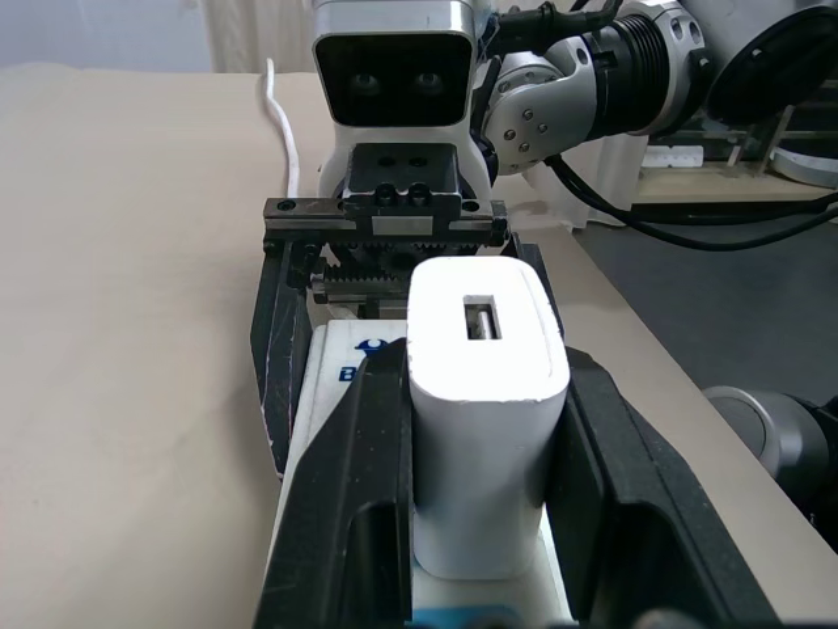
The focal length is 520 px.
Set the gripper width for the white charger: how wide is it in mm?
20 millimeters wide.
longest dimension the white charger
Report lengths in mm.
About 56 millimeters, I think.
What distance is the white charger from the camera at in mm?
About 68 millimeters.
